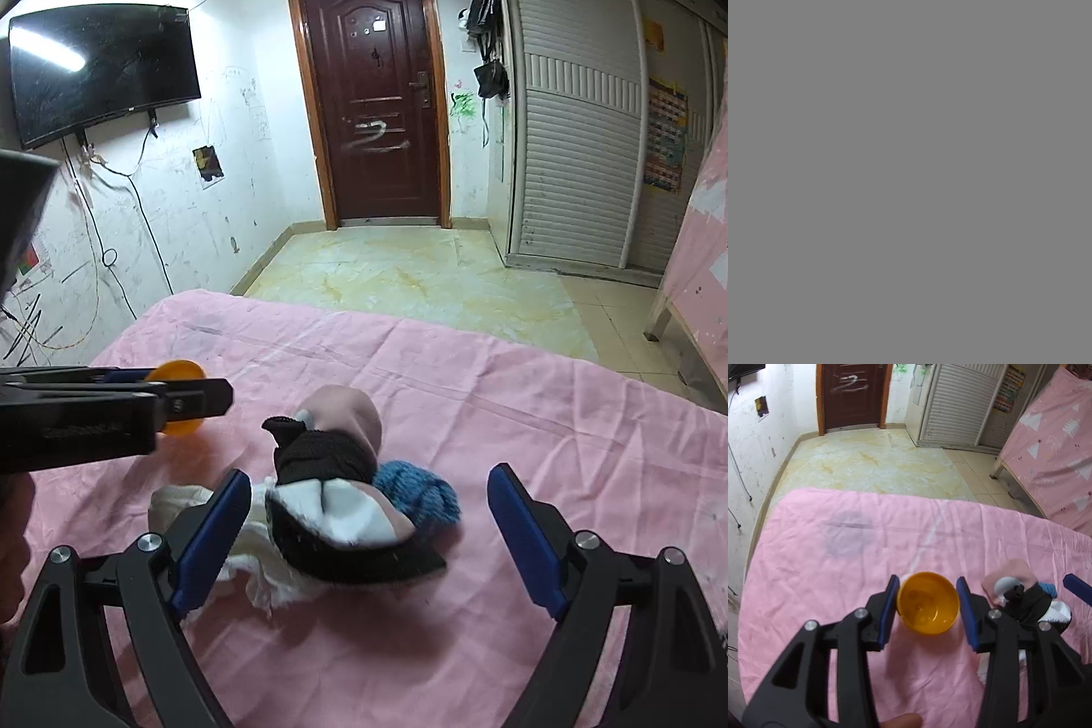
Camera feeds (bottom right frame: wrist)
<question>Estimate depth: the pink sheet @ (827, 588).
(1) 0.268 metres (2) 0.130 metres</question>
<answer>(2)</answer>
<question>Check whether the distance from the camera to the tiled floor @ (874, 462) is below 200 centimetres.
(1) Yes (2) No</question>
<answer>(1)</answer>
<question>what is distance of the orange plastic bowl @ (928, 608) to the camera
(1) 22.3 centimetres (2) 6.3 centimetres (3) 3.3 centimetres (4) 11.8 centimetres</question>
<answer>(4)</answer>
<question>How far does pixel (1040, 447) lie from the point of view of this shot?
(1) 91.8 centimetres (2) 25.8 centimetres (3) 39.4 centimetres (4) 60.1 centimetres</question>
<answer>(1)</answer>
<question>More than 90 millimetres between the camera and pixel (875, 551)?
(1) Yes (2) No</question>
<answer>(1)</answer>
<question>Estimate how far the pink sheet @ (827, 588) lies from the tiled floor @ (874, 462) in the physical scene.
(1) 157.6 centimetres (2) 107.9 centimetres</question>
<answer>(1)</answer>
